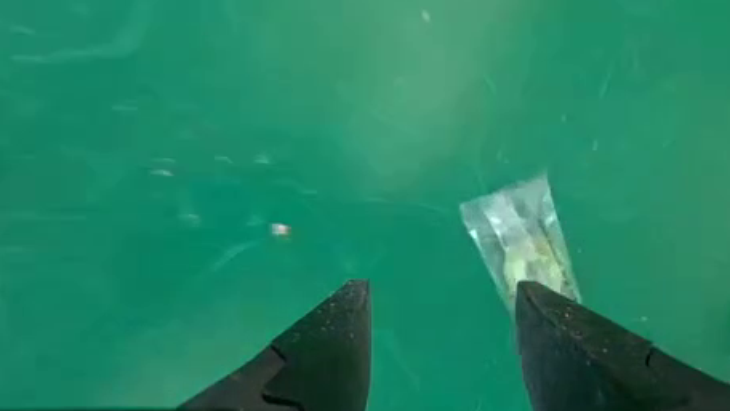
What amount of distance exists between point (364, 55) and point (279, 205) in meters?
0.06

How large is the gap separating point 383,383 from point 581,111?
0.14 m

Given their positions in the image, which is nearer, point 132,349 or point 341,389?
point 341,389

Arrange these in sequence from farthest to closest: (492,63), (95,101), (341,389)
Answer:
1. (492,63)
2. (95,101)
3. (341,389)

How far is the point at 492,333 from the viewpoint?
0.697ft

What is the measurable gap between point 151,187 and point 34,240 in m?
0.04

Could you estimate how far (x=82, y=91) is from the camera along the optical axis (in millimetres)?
179

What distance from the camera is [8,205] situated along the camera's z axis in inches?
7.04

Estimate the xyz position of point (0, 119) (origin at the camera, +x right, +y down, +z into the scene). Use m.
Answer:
(-0.119, -0.028, 0.176)

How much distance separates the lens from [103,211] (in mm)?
184

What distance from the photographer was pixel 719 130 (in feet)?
0.73

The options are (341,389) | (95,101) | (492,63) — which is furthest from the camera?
(492,63)

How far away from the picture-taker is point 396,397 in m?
0.21

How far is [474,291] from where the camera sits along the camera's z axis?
20.9cm

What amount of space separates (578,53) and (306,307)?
0.492 feet

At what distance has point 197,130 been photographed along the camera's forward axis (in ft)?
0.61

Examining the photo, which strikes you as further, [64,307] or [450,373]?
[450,373]

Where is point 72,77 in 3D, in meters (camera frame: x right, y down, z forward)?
(-0.097, -0.043, 0.179)

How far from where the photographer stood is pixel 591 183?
214mm

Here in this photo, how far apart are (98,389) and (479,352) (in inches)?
5.68

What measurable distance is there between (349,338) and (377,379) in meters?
0.14

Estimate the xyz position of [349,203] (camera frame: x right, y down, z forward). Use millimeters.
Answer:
(-5, 0, 198)

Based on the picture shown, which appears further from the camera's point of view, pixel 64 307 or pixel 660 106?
pixel 660 106
